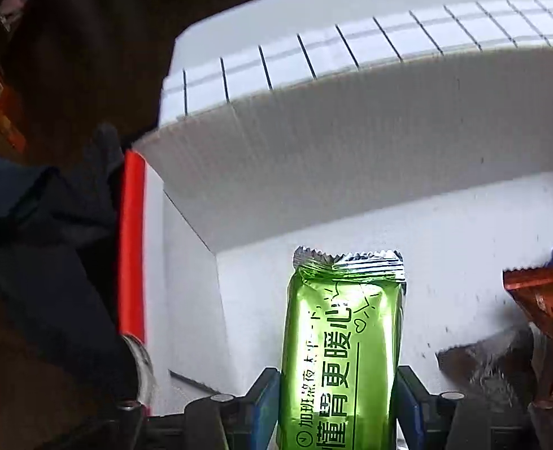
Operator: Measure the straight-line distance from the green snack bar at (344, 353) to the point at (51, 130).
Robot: That's roughly 193.5 cm.
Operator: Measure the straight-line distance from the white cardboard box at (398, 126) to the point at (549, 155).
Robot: That's roughly 11.5 cm.
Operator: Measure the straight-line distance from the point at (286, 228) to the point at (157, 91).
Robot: That's roughly 152.2 cm.
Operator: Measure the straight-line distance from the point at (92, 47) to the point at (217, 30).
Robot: That's roughly 200.4 cm.
